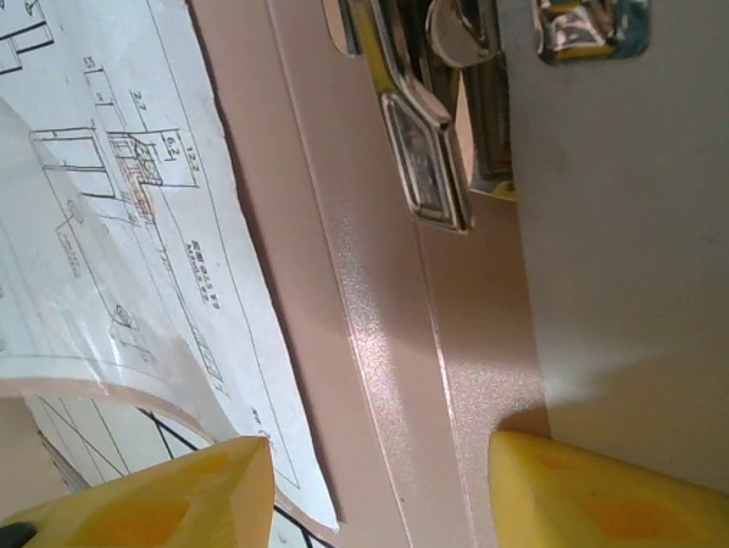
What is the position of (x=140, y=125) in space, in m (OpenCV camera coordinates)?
(-0.049, -0.032, 0.122)

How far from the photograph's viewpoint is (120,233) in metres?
0.162

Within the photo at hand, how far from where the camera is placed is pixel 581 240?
6.3 centimetres

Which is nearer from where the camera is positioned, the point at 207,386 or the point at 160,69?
the point at 160,69

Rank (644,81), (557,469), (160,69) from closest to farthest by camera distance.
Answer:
(644,81) < (557,469) < (160,69)

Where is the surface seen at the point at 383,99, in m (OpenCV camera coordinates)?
(0.002, -0.020, 0.066)

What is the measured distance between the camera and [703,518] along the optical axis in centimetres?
6.3

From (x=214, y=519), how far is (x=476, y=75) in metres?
0.058

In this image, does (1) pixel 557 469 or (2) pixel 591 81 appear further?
(1) pixel 557 469

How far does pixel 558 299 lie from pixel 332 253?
0.040m

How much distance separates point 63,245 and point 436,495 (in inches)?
6.20

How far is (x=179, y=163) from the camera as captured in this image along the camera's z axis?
11.8 centimetres

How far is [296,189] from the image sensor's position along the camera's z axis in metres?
0.094

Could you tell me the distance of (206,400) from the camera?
0.176 m

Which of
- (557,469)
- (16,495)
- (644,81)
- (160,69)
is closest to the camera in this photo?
(644,81)

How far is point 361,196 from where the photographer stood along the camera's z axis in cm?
8.4

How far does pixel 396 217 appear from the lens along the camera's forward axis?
8.1 centimetres

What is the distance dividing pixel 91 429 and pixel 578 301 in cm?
38.1

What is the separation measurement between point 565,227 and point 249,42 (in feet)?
0.179

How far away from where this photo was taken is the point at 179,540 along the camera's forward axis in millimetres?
62

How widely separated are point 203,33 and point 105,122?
0.056 m

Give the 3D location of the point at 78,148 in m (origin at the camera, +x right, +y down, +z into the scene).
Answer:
(-0.079, -0.035, 0.155)

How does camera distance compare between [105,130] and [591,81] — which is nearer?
[591,81]
